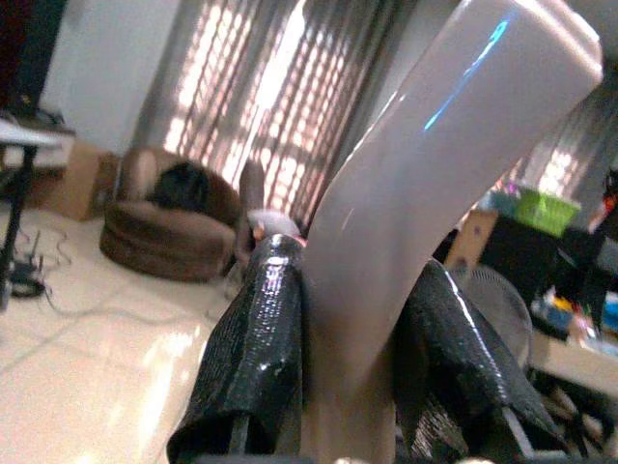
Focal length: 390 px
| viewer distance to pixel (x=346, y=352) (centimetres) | 7.0 |
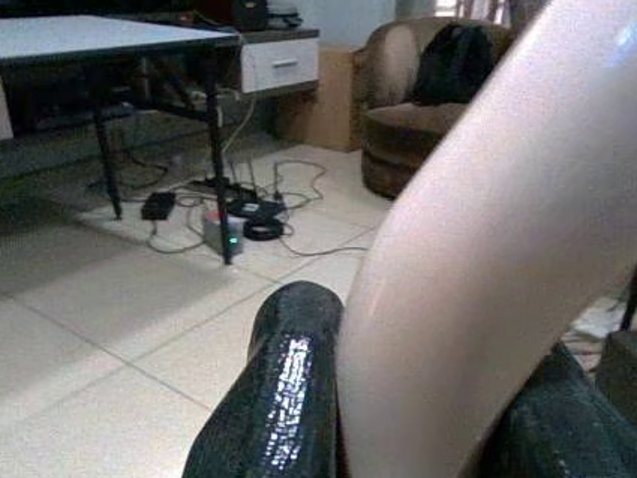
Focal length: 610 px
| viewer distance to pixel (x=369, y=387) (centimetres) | 6.5 |
